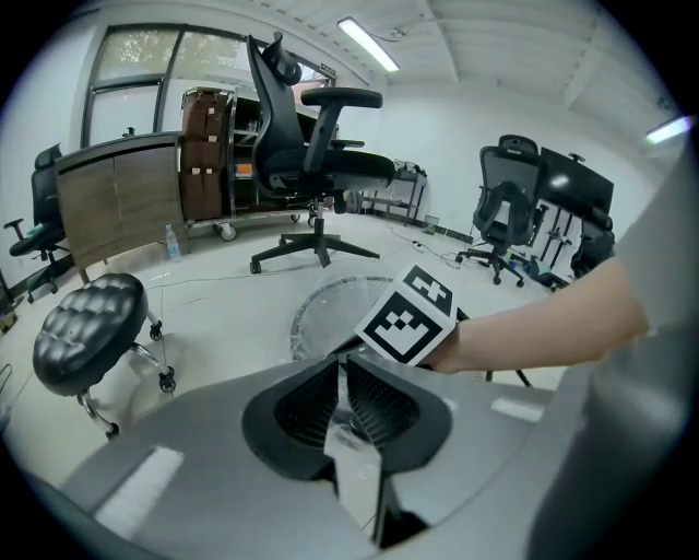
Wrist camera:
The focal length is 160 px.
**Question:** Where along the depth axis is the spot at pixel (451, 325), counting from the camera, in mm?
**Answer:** Estimated at 114 mm.

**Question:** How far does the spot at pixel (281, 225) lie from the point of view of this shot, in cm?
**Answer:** Maybe 158.7 cm.

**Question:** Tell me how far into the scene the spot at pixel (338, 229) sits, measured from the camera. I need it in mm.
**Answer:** Close to 1718 mm.

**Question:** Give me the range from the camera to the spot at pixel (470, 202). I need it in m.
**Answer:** About 2.040 m from the camera.

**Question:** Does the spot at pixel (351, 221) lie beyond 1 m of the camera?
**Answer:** yes

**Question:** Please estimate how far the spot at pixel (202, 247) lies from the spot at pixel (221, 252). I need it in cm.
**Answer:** Close to 20.8 cm.

